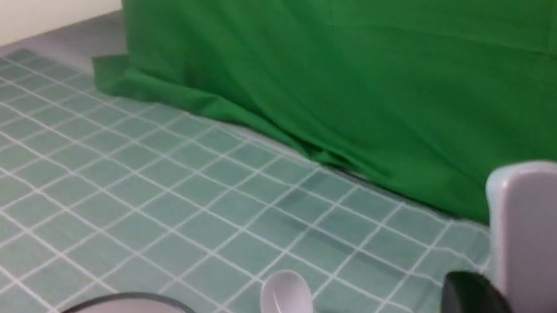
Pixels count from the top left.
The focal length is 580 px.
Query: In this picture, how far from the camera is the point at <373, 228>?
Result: 51.4cm
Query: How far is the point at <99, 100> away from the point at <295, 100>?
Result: 26.0cm
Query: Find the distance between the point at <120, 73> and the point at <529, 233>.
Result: 72.6cm
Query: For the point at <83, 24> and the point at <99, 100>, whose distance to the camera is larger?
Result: the point at <83, 24>
